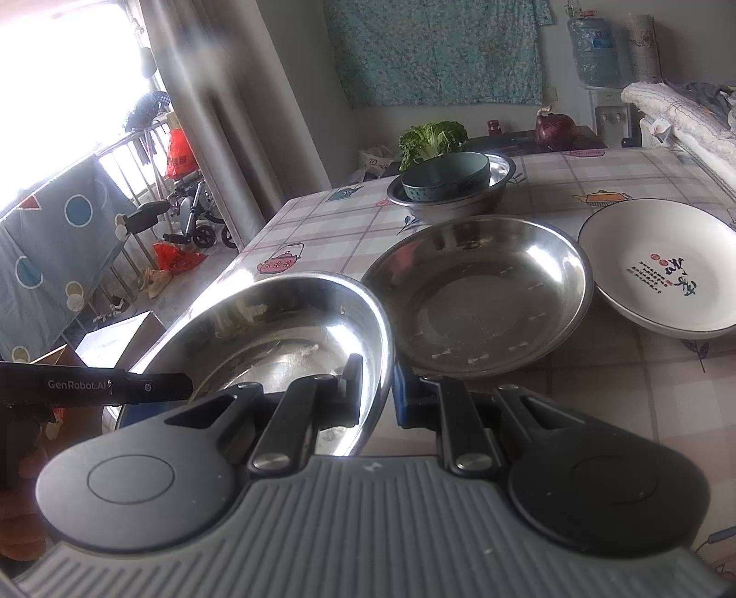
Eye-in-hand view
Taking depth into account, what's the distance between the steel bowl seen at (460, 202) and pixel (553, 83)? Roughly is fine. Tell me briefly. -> Best guess: 1.90 m.
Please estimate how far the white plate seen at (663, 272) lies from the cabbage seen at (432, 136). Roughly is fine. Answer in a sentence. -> They're about 0.58 m apart.
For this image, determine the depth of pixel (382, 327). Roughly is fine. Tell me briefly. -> Around 0.15 m.
